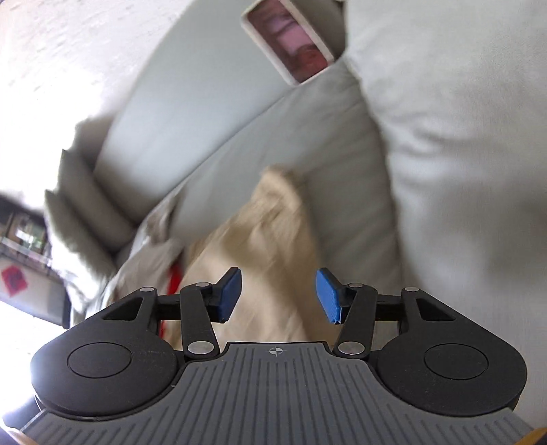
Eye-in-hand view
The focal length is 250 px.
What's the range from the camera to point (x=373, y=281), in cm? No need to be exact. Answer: 18 cm
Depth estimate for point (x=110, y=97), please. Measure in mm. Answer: 524 mm
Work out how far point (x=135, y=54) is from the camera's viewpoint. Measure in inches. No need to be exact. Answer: 17 in
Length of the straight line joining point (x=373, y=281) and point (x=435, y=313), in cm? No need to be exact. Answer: 11 cm
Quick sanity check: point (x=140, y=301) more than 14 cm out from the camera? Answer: no
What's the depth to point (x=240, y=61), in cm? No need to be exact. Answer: 37 cm
